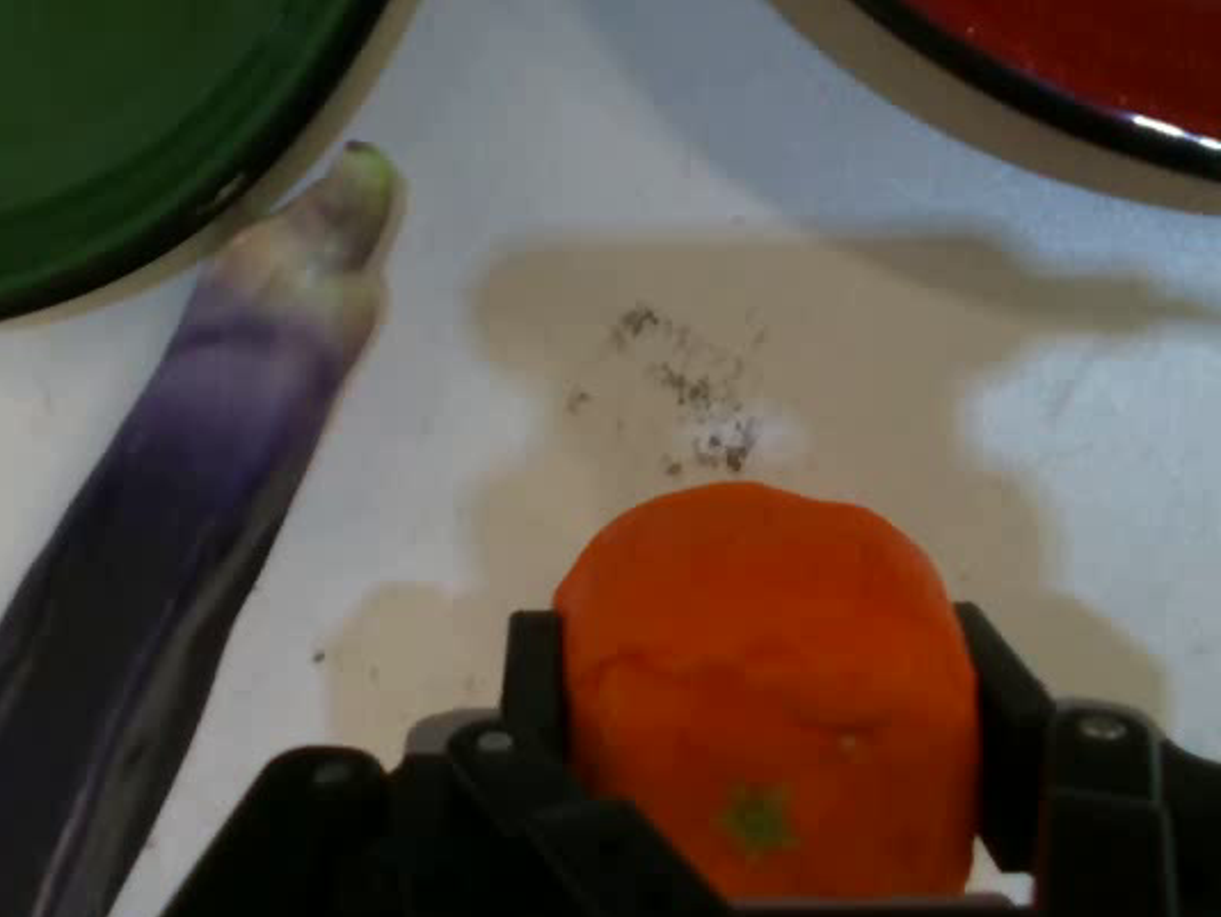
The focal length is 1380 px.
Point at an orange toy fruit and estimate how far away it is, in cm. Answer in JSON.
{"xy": [769, 675], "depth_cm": 14.9}
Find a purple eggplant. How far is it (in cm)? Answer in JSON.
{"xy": [136, 618], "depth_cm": 25.0}
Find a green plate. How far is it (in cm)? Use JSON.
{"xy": [12, 92], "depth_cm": 27.6}
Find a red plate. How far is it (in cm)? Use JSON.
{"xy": [1039, 3], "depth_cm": 21.7}
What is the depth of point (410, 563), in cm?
26.9
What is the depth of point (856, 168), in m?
0.241
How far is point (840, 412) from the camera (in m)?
0.246
